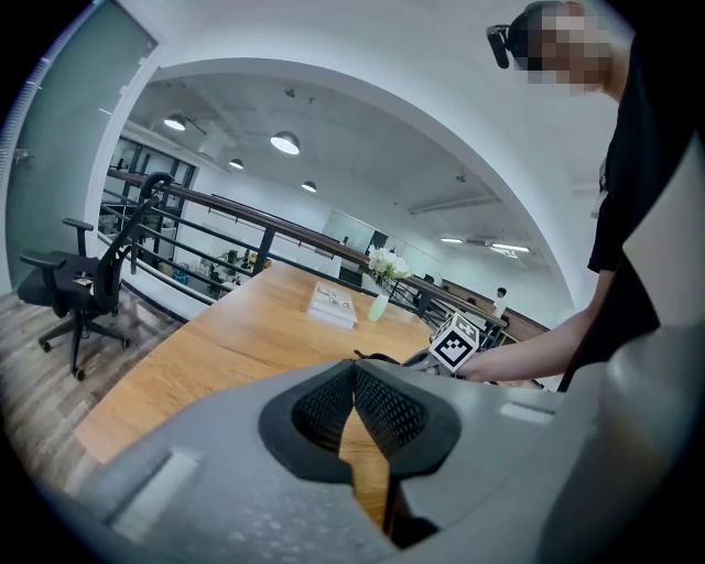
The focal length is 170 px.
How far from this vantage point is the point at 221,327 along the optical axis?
11.89 inches

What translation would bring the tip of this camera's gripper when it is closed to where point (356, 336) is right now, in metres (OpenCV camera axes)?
(0.006, 0.135, 0.429)

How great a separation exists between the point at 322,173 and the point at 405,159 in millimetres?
3001

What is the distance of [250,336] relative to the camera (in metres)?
0.326

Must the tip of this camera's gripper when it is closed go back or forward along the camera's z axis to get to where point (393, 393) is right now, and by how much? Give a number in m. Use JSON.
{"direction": "back", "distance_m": 0.043}

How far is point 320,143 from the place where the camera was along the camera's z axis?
12.506 ft

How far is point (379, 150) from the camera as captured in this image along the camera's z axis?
11.163ft

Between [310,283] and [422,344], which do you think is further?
[310,283]

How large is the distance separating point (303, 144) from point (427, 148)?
3.552 m

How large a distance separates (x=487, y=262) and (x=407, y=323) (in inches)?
245.24

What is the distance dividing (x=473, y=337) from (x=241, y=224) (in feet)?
23.161

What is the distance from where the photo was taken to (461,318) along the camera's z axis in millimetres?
297

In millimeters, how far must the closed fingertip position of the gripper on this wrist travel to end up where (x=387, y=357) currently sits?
349

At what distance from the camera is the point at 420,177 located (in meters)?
3.863

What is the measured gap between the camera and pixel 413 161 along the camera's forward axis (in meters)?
3.308

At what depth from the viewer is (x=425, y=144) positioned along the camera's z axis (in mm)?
2614

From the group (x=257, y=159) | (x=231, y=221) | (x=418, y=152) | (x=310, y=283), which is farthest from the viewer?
(x=231, y=221)

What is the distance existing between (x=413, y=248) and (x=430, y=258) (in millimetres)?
865

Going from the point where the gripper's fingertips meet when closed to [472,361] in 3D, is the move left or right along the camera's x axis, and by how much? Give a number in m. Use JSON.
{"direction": "right", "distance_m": 0.213}

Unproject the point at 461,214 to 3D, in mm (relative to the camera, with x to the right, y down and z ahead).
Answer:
(3424, -2090, 4483)

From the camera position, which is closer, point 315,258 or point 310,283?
point 310,283

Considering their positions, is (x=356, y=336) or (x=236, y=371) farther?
(x=356, y=336)

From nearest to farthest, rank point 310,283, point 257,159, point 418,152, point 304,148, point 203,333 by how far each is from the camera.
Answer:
point 203,333 < point 310,283 < point 418,152 < point 304,148 < point 257,159

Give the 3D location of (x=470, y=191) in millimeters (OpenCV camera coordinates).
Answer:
(2921, -2206, 3285)

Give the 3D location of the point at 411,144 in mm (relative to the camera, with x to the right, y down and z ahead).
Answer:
(1234, -2837, 2787)

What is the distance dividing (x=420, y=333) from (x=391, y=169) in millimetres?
4650

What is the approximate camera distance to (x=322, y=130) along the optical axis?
3.220 m
